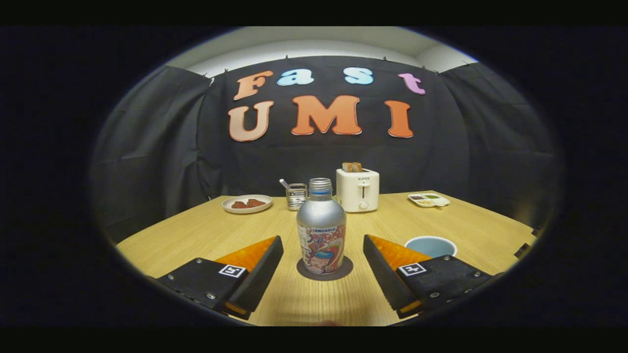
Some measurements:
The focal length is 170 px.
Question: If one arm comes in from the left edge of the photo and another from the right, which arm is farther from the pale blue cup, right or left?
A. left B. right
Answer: A. left

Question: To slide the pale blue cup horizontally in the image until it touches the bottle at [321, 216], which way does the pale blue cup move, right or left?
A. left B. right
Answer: A. left

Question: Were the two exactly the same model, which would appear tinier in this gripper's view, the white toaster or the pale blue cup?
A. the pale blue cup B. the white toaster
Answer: B. the white toaster

